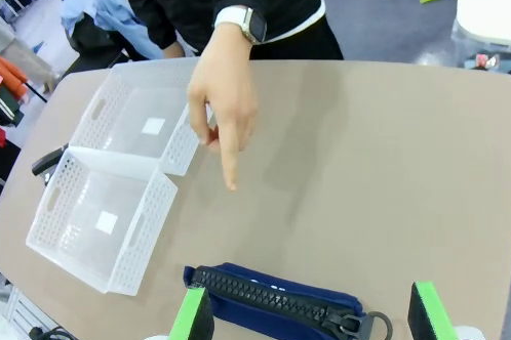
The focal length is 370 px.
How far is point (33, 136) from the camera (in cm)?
87.4
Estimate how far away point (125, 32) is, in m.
1.890
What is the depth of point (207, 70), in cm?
38.7
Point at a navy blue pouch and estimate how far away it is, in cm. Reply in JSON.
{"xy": [317, 320], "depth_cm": 35.8}
